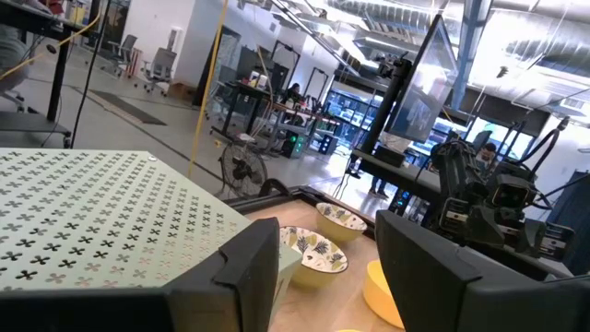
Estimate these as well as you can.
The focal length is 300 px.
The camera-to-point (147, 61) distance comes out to 473.9 cm.
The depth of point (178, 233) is 20.4 cm.
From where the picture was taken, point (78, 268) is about 14.3 cm away.
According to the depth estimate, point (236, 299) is 5.8 cm from the camera.
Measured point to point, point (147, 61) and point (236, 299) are 553.4 cm apart.
